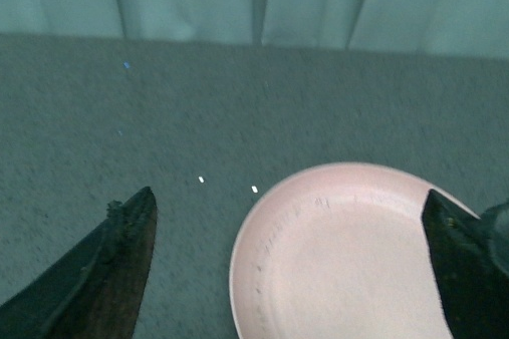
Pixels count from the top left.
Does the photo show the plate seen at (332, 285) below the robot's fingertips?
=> Yes.
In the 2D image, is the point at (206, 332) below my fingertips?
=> Yes.
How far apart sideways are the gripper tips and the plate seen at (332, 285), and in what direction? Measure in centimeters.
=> My estimate is 5.8cm right.
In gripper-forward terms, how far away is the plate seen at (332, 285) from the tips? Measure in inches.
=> Roughly 5.4in.
